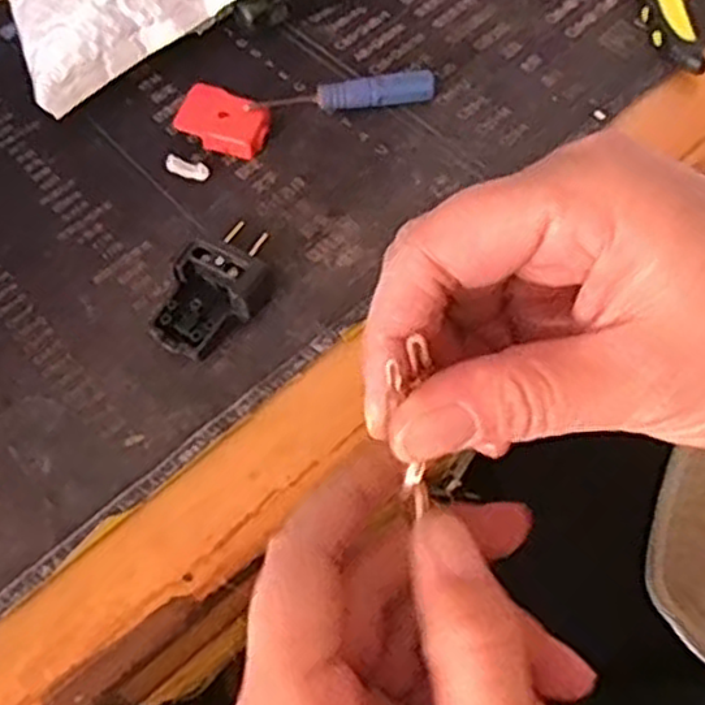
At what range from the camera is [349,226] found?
379 mm

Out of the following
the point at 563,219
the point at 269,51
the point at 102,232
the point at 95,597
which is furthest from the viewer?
the point at 269,51

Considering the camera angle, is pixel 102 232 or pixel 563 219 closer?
pixel 563 219

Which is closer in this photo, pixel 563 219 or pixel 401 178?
pixel 563 219

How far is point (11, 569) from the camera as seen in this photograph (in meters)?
0.319

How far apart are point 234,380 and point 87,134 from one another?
157 millimetres

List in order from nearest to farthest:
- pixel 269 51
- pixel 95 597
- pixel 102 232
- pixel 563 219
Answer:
1. pixel 563 219
2. pixel 95 597
3. pixel 102 232
4. pixel 269 51

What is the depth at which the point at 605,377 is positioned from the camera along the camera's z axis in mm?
202

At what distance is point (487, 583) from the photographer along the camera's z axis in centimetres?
20.5

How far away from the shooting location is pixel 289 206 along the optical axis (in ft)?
1.269

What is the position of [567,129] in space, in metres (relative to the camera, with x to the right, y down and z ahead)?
(0.097, -0.101, 0.400)

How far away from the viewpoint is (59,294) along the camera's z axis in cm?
37.1

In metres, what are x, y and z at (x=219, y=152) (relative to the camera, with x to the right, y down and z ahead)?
(-0.061, -0.092, 0.400)

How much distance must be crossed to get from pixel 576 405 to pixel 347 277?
177 millimetres

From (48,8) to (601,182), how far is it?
1.034ft

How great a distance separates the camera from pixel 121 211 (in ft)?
1.282

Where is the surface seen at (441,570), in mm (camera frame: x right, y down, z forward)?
(19, 47, 203)

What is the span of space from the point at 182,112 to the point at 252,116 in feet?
0.107

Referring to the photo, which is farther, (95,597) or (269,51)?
(269,51)

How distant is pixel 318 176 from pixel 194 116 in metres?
0.064

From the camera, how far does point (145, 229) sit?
0.385 meters

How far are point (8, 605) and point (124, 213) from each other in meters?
0.169

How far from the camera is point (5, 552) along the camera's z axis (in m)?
0.322
